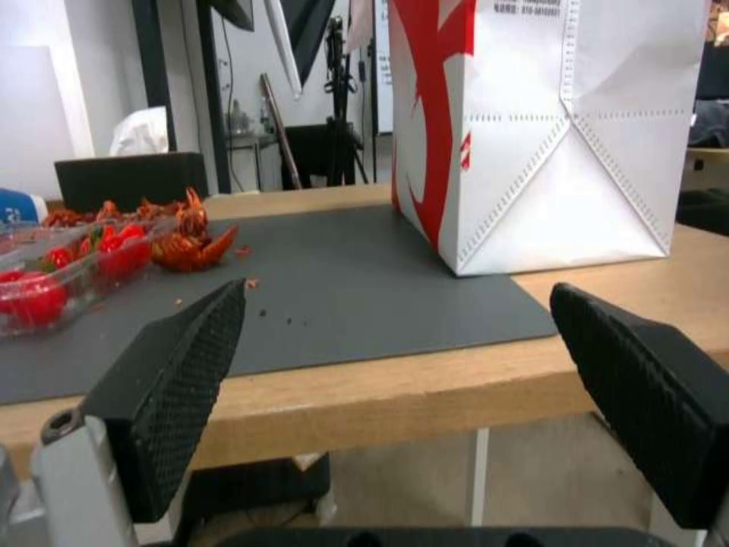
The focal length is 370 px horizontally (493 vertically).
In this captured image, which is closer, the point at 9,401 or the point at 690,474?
the point at 690,474

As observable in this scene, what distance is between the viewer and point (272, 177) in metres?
2.49

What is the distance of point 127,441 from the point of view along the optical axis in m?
0.07

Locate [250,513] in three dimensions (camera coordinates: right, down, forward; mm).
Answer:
(-348, 543, 1105)

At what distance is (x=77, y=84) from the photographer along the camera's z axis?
2.331 ft

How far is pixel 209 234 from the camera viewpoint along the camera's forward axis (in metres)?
0.51

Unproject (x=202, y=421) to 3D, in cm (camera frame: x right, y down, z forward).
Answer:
(-4.1, 2.8, 9.2)

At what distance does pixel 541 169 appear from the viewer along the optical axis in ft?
0.96

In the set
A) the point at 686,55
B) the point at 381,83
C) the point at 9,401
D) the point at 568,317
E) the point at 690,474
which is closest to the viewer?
the point at 690,474

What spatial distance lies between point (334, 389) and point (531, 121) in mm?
217

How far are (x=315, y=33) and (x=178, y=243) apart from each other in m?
1.14

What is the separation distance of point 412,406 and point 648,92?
0.885 feet

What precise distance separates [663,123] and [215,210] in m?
0.62

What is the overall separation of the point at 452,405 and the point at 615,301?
14.8cm

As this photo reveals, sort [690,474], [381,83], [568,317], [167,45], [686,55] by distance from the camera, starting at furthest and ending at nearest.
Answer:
[381,83], [167,45], [686,55], [568,317], [690,474]

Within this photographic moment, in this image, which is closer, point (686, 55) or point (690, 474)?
point (690, 474)

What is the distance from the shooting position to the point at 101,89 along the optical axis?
775mm

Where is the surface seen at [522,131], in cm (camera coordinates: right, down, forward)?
(12.1, -8.2, 28.5)

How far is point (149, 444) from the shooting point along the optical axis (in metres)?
0.07

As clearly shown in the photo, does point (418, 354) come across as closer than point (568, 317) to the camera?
No

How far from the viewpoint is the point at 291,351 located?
0.23 meters

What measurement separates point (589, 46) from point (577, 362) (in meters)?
0.25

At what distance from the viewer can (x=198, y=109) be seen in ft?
3.94
